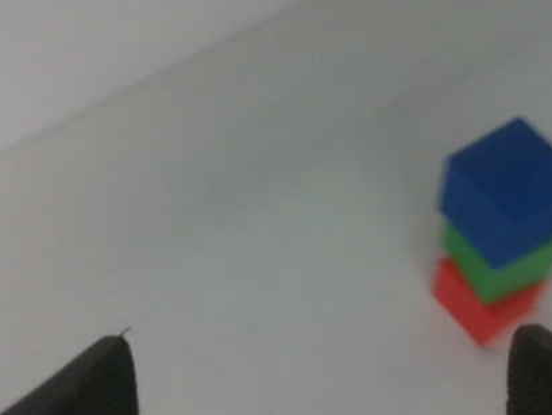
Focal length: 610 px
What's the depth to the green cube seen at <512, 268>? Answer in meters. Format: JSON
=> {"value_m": 0.343}
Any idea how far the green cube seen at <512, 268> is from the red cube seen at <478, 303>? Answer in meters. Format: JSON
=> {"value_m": 0.047}
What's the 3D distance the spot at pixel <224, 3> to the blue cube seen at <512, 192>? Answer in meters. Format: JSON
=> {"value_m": 0.391}
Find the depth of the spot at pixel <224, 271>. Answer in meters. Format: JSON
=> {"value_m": 0.486}
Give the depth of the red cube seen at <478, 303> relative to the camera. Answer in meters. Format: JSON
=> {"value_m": 0.382}
